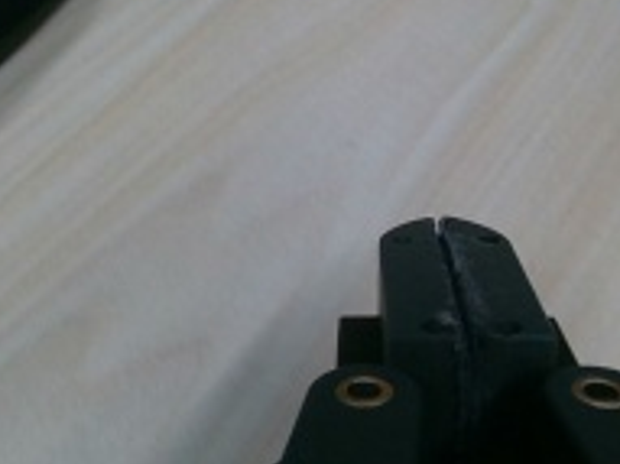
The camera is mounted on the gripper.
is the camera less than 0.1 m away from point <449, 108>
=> No.
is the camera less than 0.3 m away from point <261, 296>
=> Yes.
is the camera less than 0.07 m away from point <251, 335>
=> No.
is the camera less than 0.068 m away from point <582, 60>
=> No.
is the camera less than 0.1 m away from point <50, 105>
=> No.
